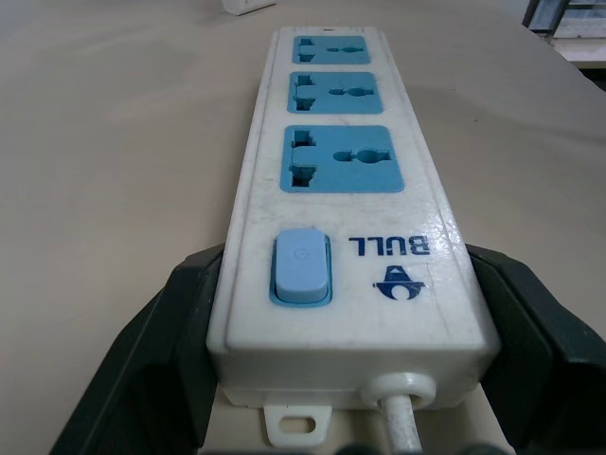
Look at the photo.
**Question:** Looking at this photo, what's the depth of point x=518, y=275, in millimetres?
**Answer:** About 71 millimetres

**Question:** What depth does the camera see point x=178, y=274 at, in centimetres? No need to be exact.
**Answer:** About 8 centimetres

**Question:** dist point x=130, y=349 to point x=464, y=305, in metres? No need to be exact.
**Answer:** About 0.06 metres

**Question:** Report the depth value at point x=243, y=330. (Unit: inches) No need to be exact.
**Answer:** About 3 inches

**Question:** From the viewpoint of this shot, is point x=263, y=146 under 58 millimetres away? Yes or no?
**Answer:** No

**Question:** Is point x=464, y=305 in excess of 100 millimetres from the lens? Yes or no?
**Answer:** No

